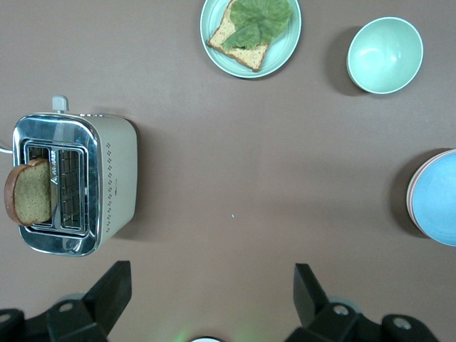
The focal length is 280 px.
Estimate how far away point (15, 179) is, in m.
0.42
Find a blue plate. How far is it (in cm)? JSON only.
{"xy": [431, 194], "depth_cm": 58.0}
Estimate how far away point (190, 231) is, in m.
0.65
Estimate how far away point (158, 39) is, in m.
0.58
